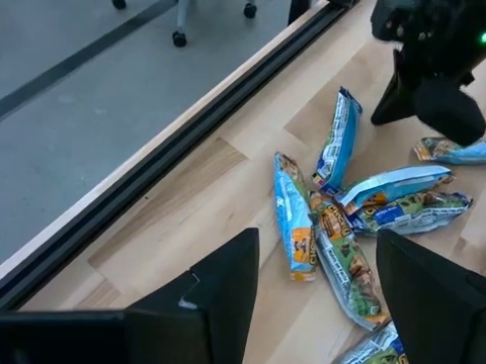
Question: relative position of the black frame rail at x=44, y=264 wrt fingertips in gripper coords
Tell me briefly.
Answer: That's 213 mm to the left, 98 mm down and 133 mm forward.

